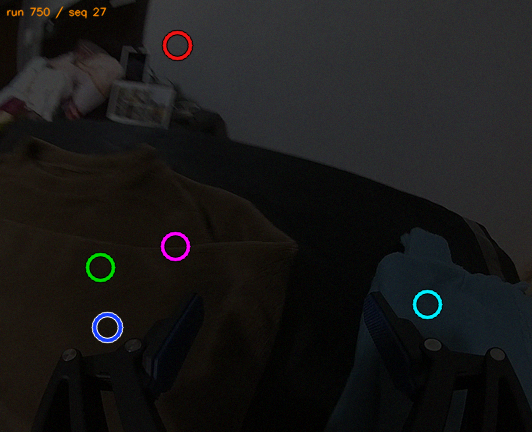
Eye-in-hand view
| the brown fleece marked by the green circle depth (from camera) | 151 millimetres |
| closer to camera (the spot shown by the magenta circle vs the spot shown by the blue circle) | the spot shown by the blue circle |
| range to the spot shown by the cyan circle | 142 millimetres |
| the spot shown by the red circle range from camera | 775 millimetres |
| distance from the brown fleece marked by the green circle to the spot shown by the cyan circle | 241 millimetres |
